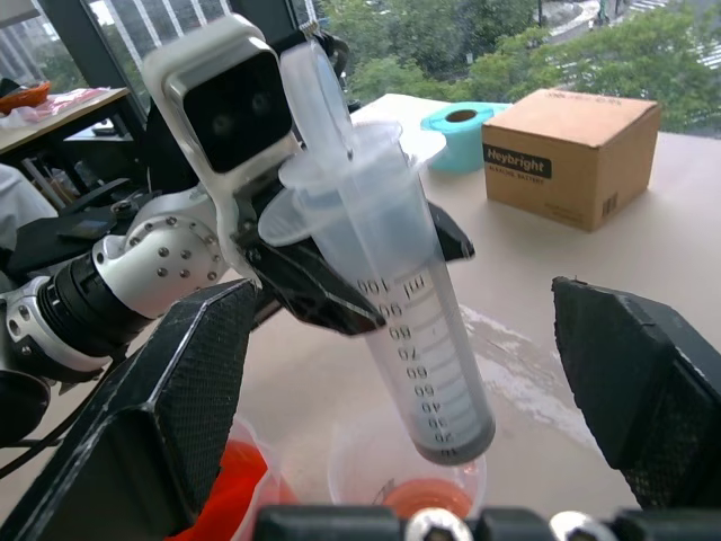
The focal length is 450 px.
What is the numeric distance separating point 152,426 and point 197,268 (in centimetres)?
20.3

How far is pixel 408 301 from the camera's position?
14.8 cm

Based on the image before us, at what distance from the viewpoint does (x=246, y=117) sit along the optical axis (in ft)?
0.559

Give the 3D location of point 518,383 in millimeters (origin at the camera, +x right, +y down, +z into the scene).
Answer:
(112, 79, 307)

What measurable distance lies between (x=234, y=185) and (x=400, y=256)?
88 mm

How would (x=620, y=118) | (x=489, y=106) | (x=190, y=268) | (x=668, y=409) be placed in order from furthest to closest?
(x=489, y=106) → (x=620, y=118) → (x=190, y=268) → (x=668, y=409)

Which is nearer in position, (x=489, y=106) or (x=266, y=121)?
(x=266, y=121)

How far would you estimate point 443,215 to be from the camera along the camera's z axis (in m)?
0.156

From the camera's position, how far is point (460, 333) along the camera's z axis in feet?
0.541

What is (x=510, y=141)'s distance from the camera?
0.435 meters

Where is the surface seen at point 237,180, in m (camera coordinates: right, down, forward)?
(-0.050, -0.038, 0.188)

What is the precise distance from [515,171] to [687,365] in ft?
1.376

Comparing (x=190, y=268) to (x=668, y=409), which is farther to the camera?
(x=190, y=268)

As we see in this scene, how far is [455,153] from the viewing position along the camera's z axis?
555mm

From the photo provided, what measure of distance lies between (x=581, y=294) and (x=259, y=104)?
134 mm

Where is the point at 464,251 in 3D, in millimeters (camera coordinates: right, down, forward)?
(36, -6, 147)

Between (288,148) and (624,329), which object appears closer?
(624,329)

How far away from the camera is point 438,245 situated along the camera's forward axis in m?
0.149

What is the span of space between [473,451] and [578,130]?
0.329 meters

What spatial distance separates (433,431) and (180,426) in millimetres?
131

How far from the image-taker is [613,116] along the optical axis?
399 millimetres

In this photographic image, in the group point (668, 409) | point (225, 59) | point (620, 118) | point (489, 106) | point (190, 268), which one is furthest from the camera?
point (489, 106)

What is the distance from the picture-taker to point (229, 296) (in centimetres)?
8.8
